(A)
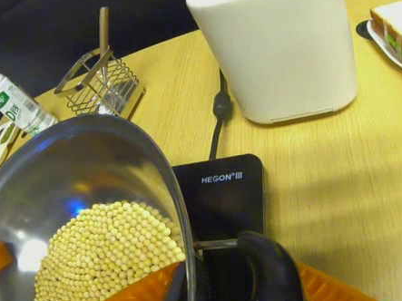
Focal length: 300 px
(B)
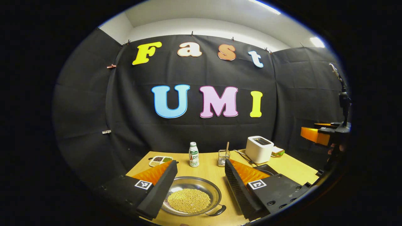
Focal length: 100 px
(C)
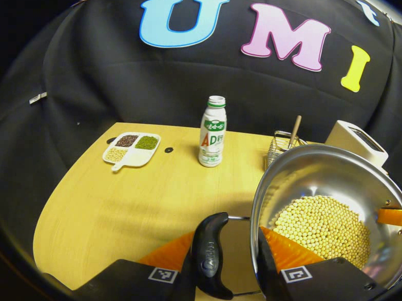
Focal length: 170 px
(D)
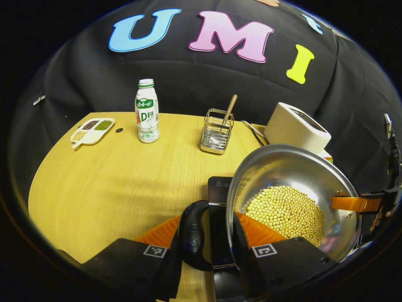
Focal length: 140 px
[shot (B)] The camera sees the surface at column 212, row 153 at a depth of 782 mm.
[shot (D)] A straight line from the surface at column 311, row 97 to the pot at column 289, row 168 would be 732 mm long.
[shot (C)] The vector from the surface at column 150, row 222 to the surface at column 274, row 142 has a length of 400 mm.
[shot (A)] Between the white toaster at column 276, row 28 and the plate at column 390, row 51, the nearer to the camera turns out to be the white toaster.
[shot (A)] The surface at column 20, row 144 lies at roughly 626 mm from the camera.
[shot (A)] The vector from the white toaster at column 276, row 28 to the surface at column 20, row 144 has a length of 672 mm.
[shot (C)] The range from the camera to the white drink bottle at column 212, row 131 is 379 mm.
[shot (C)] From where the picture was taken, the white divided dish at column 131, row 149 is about 468 mm away.
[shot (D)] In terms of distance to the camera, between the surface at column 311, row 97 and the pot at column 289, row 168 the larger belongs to the surface at column 311, row 97.
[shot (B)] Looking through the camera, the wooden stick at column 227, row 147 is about 655 mm away.
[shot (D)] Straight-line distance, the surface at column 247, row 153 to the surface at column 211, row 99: 368 mm.
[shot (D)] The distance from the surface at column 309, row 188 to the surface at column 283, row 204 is 91 mm.
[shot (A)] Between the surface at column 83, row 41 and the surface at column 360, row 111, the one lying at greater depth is the surface at column 83, row 41.
